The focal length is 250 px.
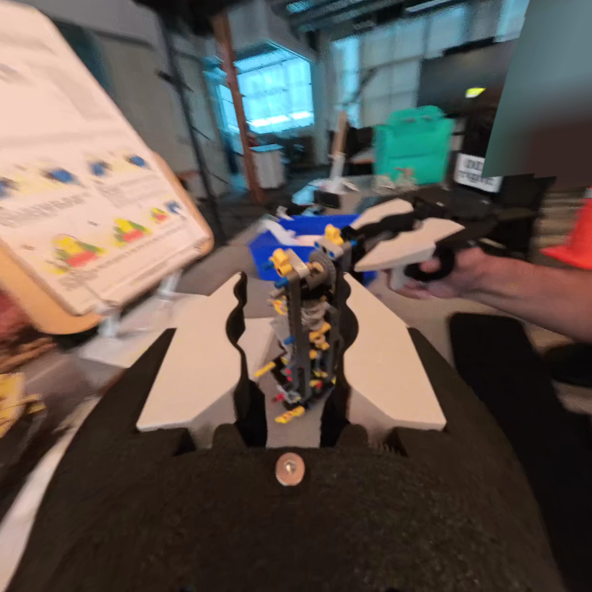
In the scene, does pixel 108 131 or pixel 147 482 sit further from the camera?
pixel 108 131

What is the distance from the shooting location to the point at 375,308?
10.2cm

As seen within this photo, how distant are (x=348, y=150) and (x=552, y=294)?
3.644 metres

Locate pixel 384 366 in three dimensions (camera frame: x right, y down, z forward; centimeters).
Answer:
(2.7, 2.2, 7.7)

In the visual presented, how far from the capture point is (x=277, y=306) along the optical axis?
0.761ft

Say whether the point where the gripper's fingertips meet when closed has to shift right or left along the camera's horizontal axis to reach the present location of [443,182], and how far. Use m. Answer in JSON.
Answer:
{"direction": "right", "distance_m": 0.720}

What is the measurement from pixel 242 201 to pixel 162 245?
184.54 inches

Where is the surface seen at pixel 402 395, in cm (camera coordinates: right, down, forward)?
(2.9, 2.7, 6.8)

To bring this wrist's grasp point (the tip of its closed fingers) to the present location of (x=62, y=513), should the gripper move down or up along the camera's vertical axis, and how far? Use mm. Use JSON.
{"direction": "down", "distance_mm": 55}

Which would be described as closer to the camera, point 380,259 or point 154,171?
point 380,259

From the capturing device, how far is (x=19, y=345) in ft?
0.896

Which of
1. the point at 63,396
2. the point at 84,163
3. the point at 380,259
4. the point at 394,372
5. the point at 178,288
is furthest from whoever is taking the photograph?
the point at 178,288

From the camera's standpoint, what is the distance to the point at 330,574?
38mm

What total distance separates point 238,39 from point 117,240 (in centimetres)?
625.7

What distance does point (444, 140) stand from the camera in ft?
3.651

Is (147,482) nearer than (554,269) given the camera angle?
Yes

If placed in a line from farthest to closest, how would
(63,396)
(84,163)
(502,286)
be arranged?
1. (84,163)
2. (63,396)
3. (502,286)

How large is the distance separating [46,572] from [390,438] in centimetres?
7.0

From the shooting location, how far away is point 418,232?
203 millimetres

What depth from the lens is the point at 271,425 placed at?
0.316 m

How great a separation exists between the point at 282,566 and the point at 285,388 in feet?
0.792

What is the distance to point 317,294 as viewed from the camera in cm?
19.4

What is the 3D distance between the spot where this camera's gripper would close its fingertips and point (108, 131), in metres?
0.511

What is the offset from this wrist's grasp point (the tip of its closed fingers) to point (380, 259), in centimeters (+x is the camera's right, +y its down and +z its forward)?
(6.4, -1.3, 3.5)

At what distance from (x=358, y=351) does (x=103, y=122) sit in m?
0.594

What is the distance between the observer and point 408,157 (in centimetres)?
117.4

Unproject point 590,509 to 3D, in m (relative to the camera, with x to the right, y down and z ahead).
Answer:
(0.240, 0.174, 0.202)
